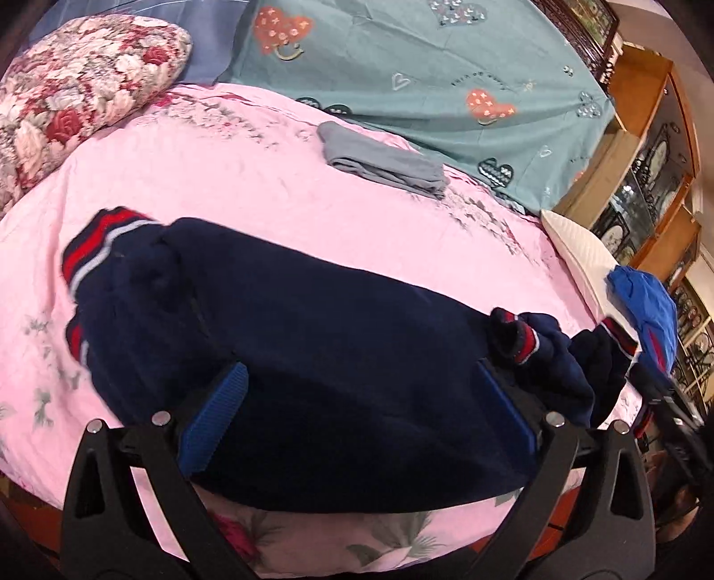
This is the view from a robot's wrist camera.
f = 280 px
Q: Which one's further back, the surface at (x=408, y=220) or the surface at (x=520, y=180)?
A: surface at (x=520, y=180)
Q: Which is nearest the camera out of the white pillow seen at (x=576, y=250) and the folded grey garment seen at (x=384, y=163)?
A: folded grey garment
Q: is the surface at (x=204, y=80) more distant from the lens than the teal heart-print cover seen at (x=446, y=76)
A: No.
